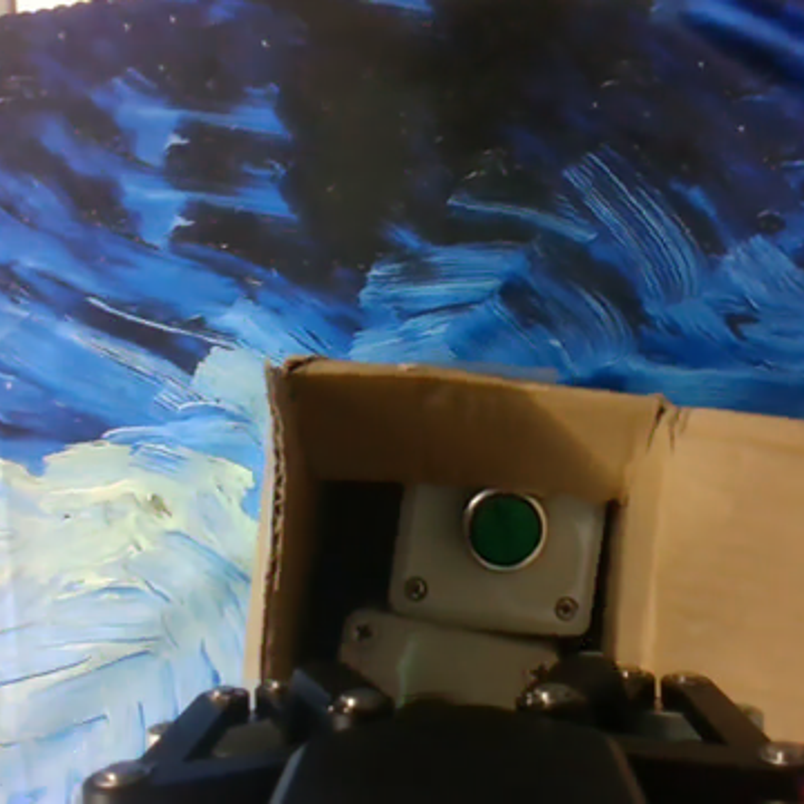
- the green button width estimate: 26 mm
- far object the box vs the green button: The green button
